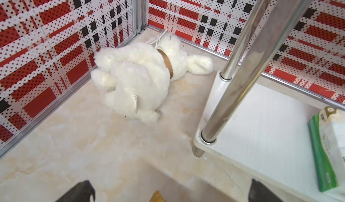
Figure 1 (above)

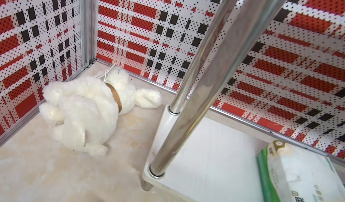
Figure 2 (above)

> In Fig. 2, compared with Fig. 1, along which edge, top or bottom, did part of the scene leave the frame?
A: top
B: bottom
B
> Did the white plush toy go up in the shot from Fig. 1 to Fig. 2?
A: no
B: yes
A
